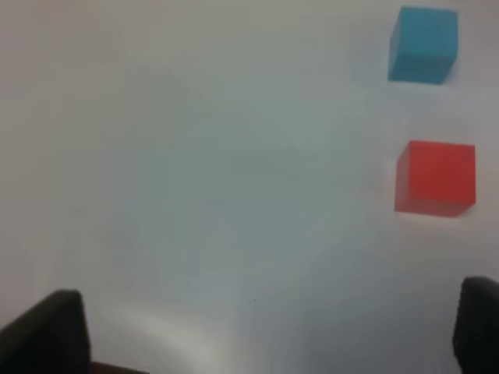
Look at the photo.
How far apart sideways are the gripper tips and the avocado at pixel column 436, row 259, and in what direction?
Can't see any avocado
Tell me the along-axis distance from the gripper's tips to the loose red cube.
Roughly 18.0 centimeters
